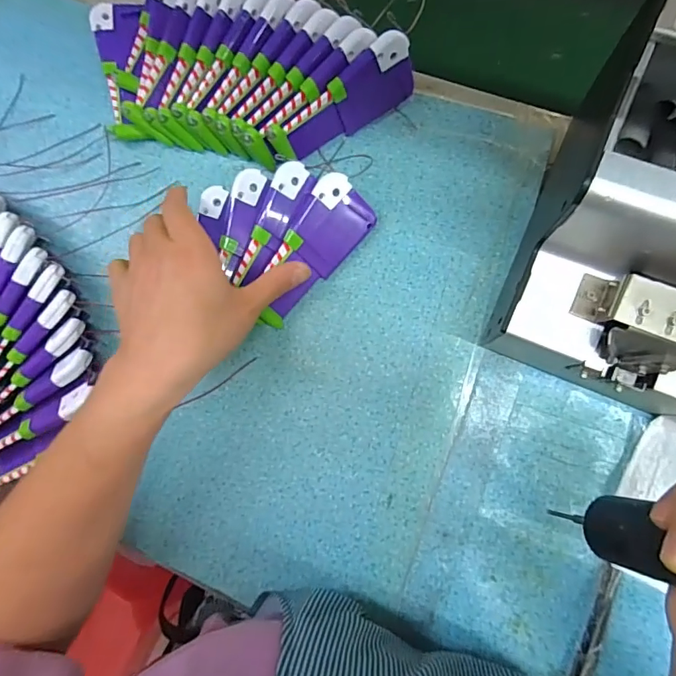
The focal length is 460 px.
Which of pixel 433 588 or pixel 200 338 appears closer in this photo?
pixel 200 338

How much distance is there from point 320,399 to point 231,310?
0.101 m

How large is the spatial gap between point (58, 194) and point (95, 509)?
0.284m

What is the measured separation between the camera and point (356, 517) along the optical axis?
13.30 inches

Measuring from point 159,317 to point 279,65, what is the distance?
8.31 inches

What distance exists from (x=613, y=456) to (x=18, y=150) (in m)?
0.551

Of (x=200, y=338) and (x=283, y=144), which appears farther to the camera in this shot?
(x=283, y=144)

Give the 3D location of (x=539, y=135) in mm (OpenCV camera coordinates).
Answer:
(154, -155, 347)

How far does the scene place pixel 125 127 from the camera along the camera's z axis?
0.388 metres

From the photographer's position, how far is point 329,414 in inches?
13.76

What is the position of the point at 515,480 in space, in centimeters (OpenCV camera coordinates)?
(12.7, 10.2, 32.4)

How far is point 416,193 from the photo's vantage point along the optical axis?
359mm

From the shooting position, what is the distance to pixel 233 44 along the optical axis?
1.147ft

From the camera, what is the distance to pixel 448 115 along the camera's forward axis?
36.3 cm

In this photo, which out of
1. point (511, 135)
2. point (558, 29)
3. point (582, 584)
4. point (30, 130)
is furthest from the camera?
point (558, 29)

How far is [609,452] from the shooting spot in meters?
0.317

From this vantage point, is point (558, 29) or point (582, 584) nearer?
point (582, 584)

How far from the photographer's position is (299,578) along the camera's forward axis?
339 millimetres

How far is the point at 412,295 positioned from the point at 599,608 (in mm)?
246

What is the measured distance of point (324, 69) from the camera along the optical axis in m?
0.332

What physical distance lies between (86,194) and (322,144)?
0.211 m

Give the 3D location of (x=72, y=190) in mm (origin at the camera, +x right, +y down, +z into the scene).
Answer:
(-233, -130, 404)

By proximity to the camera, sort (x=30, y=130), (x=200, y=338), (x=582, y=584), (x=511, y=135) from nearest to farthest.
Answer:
(x=200, y=338) < (x=582, y=584) < (x=511, y=135) < (x=30, y=130)
